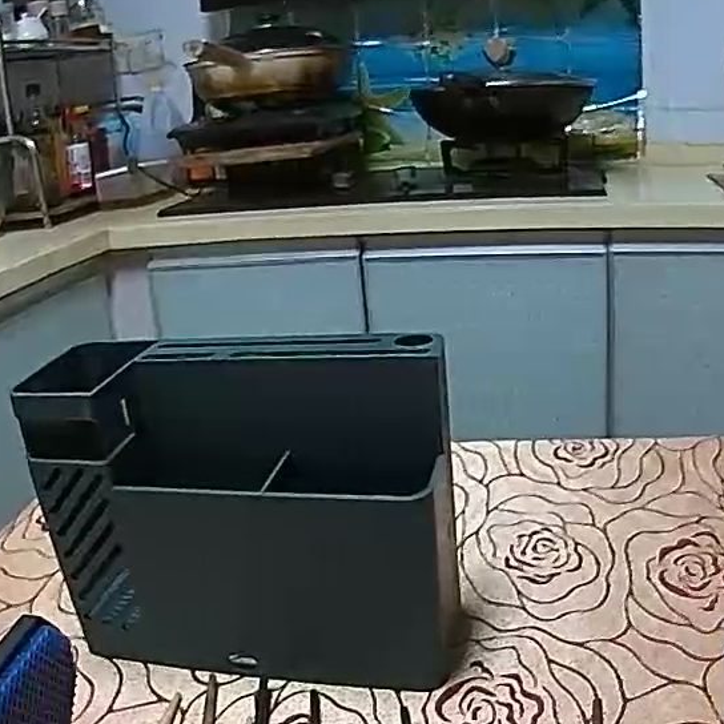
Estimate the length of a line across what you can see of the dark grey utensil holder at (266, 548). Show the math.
Real span ≈ 17.4 cm
Edge pixels: (236, 339), (254, 676)
Span in the image = √((254 - 236)² + (676 - 339)²) = 337 px
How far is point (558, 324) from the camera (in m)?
1.189
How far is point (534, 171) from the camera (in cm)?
138.3
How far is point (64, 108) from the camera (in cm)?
152.9
